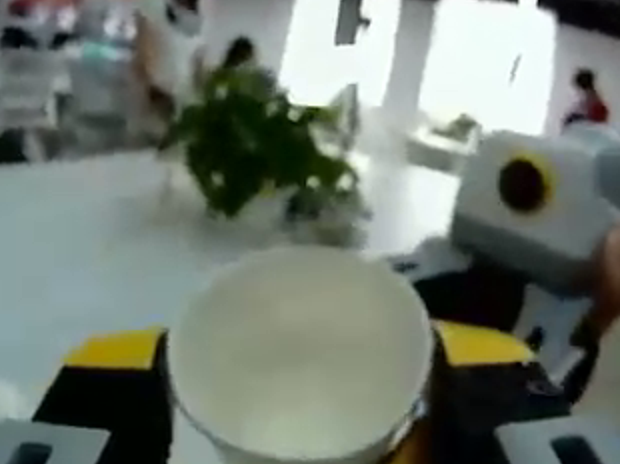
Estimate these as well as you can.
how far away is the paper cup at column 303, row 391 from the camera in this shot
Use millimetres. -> 97mm
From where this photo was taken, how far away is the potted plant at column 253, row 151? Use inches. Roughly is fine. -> 28in
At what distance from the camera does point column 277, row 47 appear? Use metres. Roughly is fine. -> 5.53m
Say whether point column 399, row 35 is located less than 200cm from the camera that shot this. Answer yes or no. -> no
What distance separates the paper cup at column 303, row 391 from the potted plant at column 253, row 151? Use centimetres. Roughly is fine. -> 65cm
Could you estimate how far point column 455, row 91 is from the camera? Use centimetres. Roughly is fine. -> 480cm
